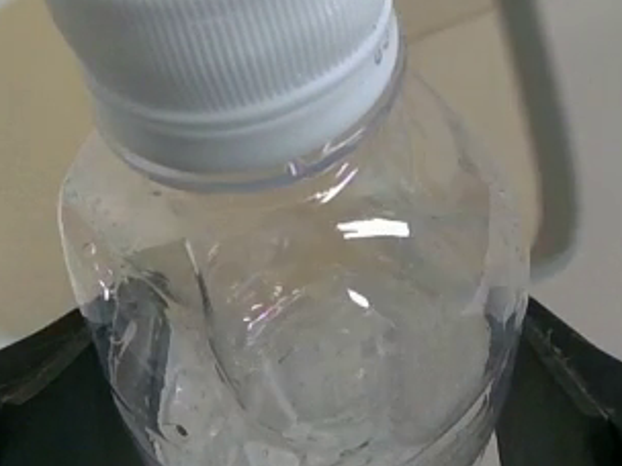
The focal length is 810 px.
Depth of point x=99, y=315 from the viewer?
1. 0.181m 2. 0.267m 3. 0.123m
3.
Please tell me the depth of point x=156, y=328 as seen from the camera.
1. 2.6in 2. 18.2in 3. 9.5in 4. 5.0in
4.
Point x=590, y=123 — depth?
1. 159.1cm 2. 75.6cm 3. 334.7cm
2.
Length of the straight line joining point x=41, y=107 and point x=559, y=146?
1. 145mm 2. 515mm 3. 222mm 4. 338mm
4.
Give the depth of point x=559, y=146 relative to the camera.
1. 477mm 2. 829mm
1.
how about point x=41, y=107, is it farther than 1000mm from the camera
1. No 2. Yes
1.
